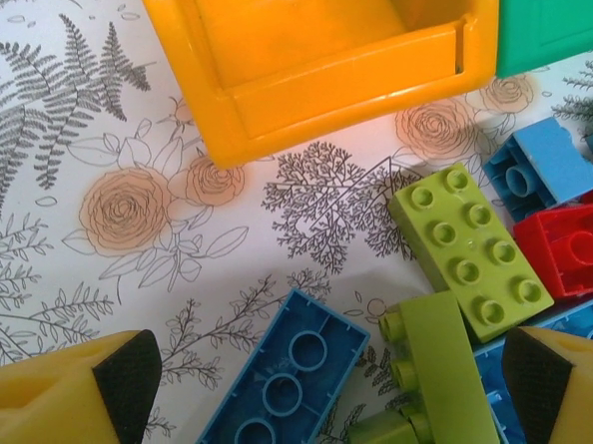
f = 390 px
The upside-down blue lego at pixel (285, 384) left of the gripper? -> Yes
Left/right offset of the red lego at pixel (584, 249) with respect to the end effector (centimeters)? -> Right by 9.6 centimeters
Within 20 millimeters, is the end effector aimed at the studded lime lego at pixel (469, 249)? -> No
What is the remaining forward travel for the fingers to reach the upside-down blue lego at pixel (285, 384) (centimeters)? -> 2.4 centimeters
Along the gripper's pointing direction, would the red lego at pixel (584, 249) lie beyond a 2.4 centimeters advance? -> Yes
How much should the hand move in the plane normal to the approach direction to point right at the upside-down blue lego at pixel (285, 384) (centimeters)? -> Left by 1.5 centimeters, then down by 4.3 centimeters
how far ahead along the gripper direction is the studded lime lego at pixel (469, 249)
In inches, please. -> 2.1 inches
